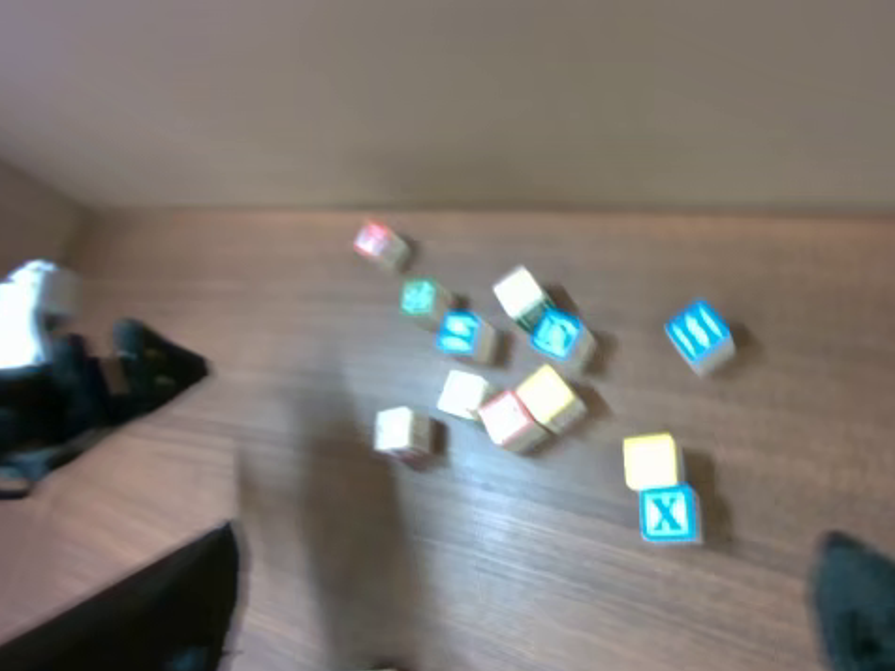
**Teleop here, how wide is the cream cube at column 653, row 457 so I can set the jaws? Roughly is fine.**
33 mm.

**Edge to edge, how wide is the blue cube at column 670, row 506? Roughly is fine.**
34 mm.

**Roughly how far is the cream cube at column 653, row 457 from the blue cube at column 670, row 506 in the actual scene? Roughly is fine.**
30 mm.

